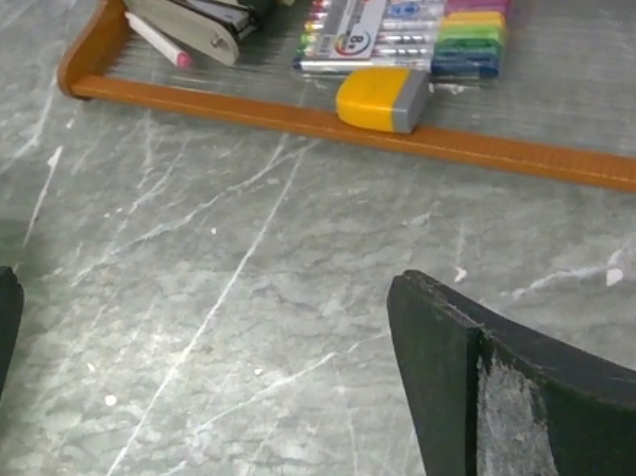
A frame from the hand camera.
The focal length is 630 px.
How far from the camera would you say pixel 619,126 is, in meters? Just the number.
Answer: 0.405
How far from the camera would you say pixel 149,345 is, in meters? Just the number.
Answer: 0.402
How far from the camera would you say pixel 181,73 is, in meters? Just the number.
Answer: 0.518
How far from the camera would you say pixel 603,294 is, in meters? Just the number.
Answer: 0.360
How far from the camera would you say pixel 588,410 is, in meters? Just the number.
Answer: 0.073
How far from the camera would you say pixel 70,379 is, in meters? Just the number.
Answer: 0.401
